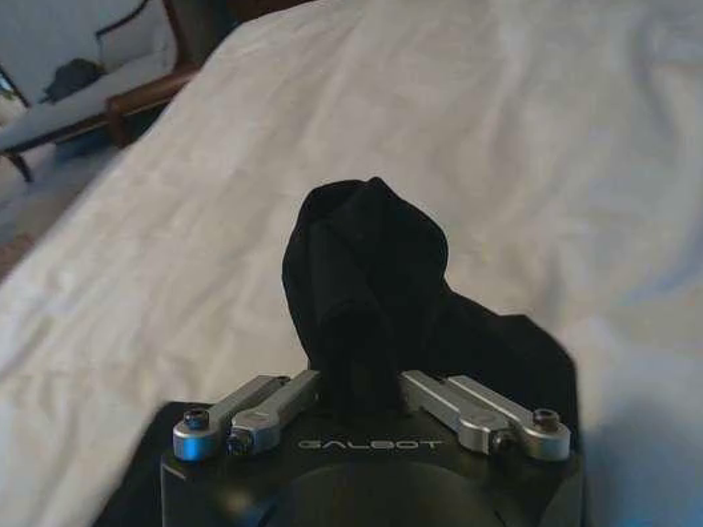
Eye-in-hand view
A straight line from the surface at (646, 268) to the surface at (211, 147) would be 667 millimeters long.
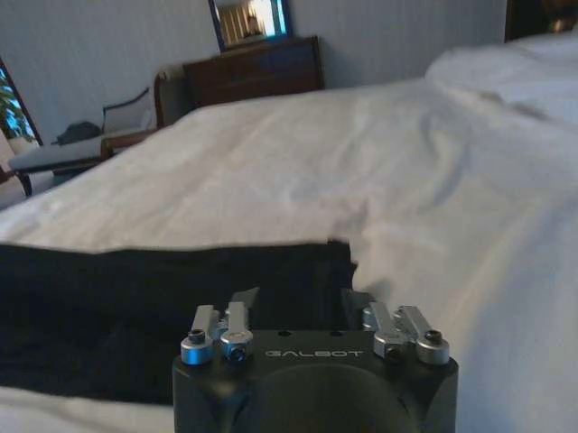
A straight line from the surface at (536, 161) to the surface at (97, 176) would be 882 millimeters long.
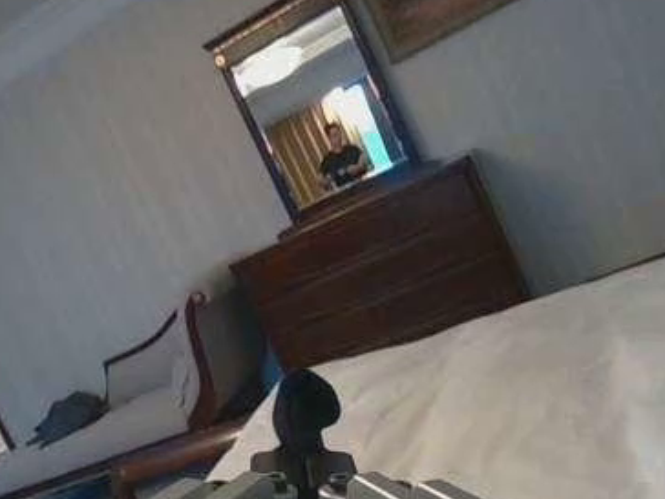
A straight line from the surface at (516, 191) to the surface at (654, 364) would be 2538 millimeters long.
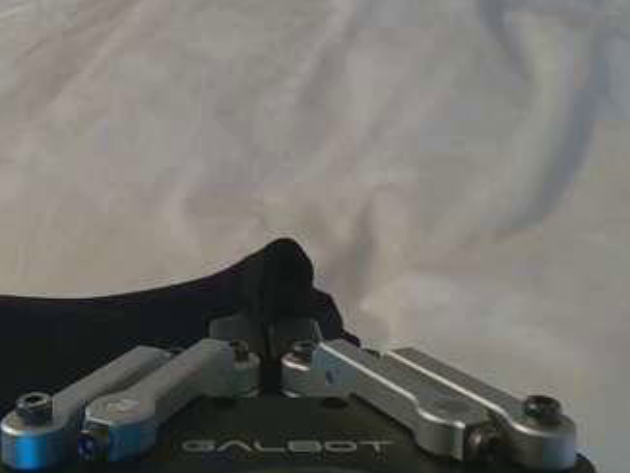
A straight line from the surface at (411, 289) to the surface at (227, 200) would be 158 millimeters long.
